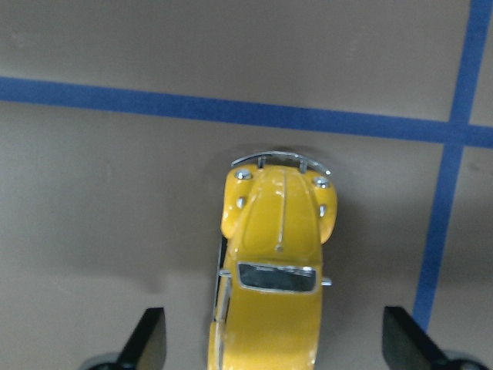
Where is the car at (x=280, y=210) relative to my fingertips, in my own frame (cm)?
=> Right 0.0 cm, then up 5.0 cm, then back 1.2 cm.
